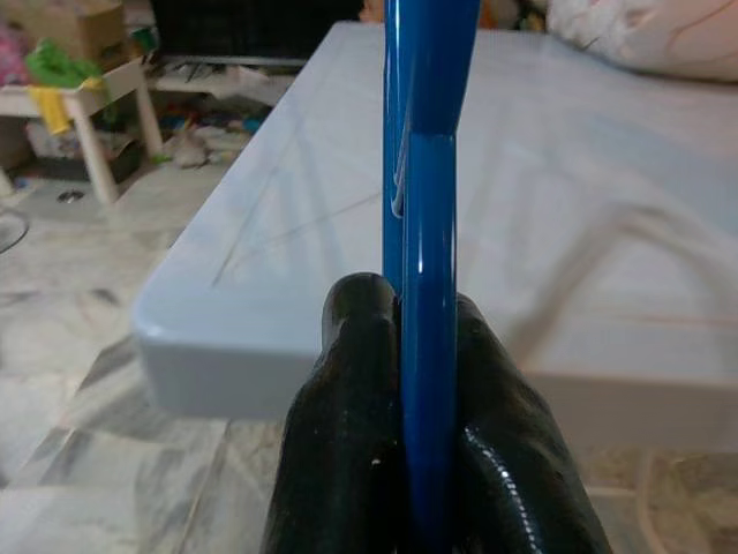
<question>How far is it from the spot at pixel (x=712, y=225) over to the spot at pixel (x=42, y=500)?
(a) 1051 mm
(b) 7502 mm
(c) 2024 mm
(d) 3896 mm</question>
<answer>a</answer>
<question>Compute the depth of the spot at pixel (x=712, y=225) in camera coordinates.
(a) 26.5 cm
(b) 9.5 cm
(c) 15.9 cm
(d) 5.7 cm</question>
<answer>a</answer>
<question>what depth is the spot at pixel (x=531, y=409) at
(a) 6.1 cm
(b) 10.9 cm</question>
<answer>a</answer>
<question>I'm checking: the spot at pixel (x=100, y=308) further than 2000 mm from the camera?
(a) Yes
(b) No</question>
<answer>b</answer>
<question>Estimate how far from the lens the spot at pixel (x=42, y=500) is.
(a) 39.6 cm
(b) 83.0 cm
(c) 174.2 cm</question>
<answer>b</answer>
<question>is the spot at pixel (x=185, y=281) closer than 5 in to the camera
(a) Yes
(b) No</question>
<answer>b</answer>
